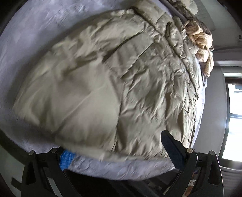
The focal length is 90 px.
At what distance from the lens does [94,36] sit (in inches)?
4.10

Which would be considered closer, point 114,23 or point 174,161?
point 174,161

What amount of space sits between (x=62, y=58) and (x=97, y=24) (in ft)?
0.26

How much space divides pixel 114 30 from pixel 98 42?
1.51 inches

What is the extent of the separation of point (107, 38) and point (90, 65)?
0.06m

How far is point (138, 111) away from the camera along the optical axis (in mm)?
130

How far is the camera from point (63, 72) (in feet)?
0.26

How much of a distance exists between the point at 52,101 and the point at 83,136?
4.7 cm

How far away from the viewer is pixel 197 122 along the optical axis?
481 mm

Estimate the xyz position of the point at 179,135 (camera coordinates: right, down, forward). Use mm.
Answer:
(127, 69, 166)

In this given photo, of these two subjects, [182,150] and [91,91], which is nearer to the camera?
[182,150]

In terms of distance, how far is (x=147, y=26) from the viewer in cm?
17.7

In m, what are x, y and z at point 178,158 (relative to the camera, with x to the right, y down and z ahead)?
(0.050, 0.050, 0.061)

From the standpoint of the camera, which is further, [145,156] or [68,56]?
[145,156]

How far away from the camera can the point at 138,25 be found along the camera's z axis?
6.33 inches

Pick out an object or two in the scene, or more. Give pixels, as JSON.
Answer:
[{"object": "bright window", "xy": [233, 121]}, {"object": "pale lavender plush blanket", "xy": [30, 38]}]

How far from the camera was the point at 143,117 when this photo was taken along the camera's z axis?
13.3 cm

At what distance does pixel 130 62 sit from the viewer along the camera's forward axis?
5.35 inches
